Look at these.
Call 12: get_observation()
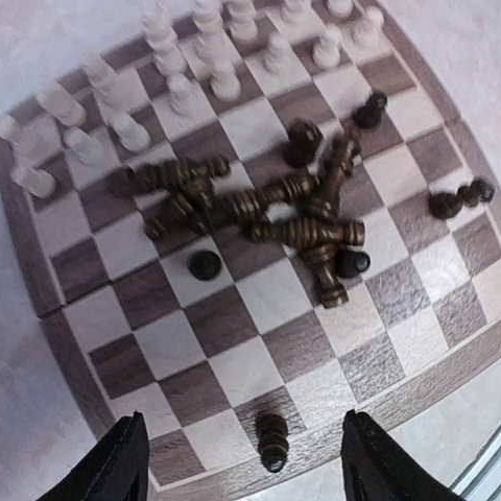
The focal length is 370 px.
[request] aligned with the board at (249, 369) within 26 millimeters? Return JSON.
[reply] {"answer": false}
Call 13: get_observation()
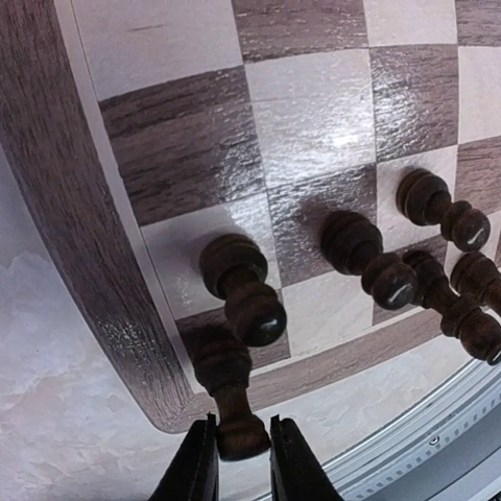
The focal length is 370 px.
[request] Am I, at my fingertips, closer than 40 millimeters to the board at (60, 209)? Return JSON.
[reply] {"answer": false}
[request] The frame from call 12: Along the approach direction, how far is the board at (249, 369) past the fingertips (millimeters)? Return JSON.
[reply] {"answer_mm": 78}
